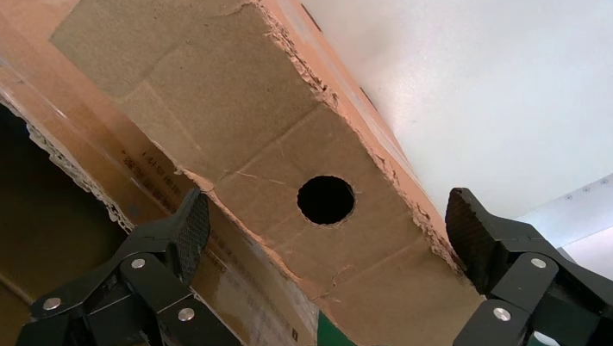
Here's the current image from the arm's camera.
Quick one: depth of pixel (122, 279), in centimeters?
10.4cm.
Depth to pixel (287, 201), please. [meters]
0.118m.
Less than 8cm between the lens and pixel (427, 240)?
No.
